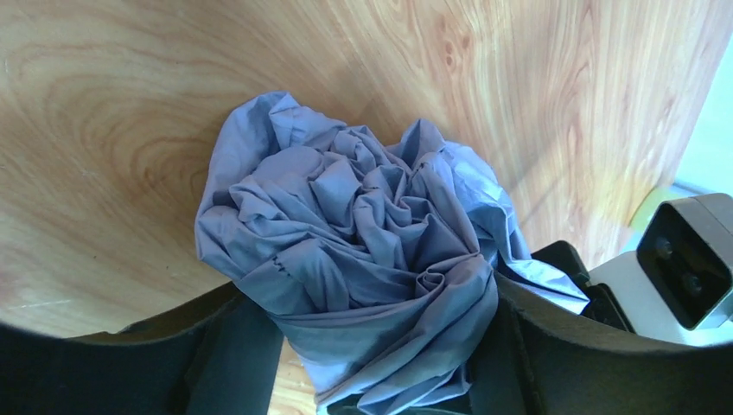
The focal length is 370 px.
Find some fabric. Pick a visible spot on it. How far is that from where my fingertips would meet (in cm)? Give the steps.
Where the fingertips would meet: pixel (369, 255), depth: about 14.9 cm
Fabric: pixel (357, 231), depth: about 9.6 cm
Forward = object depth - fingertip depth = 9.6 - 14.9 = -5.3 cm
Right of the fingertips: about -0.3 cm
Down from the fingertips: about -1.2 cm
Distance = sqrt(forward^2 + right^2 + down^2) = sqrt((-5.3)^2 + (-0.3)^2 + (-1.2)^2) = 5.4 cm
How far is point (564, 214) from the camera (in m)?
0.371
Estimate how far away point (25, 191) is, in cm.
8.7
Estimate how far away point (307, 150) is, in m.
0.104
